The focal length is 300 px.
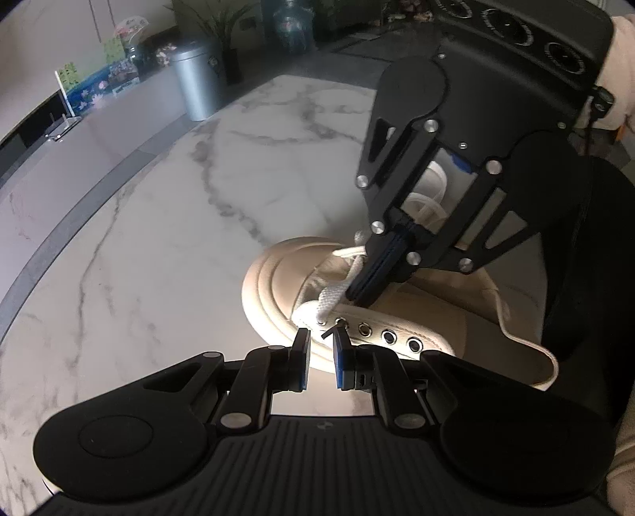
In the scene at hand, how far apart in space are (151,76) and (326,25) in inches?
62.85

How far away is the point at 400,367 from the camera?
0.093m

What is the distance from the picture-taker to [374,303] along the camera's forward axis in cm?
17.1

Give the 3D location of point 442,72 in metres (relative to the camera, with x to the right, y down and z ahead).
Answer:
(0.063, -0.101, 0.123)

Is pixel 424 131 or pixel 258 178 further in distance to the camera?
pixel 258 178

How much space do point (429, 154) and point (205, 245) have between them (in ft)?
0.788

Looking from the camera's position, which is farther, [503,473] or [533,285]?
[533,285]

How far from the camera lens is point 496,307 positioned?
17.3cm

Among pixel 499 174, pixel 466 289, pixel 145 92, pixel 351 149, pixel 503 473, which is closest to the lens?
pixel 503 473

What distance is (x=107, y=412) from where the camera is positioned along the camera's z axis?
0.048 m

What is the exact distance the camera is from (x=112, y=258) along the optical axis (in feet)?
0.956

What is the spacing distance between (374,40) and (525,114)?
2771 millimetres

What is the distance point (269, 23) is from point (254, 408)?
2405 mm

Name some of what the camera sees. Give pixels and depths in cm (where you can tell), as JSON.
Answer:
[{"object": "marble table", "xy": [158, 238], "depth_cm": 30.4}, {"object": "beige shoe", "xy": [416, 313]}, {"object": "white lace", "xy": [331, 295]}]

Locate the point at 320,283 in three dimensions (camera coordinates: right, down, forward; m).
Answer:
(-0.002, 0.013, 0.198)

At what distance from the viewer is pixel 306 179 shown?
34.6 centimetres

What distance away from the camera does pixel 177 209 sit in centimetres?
32.9

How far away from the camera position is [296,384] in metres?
0.109
